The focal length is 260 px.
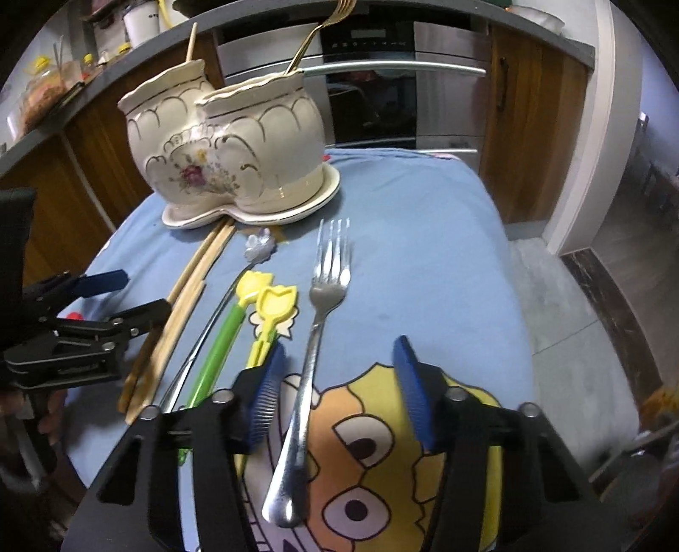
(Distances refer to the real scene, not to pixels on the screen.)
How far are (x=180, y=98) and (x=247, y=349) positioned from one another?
0.187 m

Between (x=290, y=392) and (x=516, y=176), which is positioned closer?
(x=290, y=392)

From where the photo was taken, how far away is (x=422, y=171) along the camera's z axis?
0.771ft

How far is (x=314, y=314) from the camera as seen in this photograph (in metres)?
0.152

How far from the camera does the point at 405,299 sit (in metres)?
0.150

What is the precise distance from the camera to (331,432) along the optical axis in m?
0.107

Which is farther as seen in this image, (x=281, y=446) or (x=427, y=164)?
(x=427, y=164)

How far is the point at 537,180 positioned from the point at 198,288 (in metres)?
0.954

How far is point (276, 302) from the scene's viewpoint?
15.8 centimetres

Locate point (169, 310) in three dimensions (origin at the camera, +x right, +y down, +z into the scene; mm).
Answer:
(-122, 22, 159)

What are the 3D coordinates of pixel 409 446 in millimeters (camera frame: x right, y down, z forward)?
(31, 74, 97)

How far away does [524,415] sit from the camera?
0.061 m

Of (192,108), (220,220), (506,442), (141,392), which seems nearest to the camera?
(506,442)

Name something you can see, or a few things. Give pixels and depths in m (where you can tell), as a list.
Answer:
- yellow scoops [271,306]: 0.156 m
- steel fork [314,352]: 0.136 m
- gold fork [314,33]

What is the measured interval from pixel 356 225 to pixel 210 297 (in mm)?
121

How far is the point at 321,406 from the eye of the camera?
11.6 cm

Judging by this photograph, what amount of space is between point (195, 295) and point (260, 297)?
0.054m

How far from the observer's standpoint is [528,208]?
2.398 ft
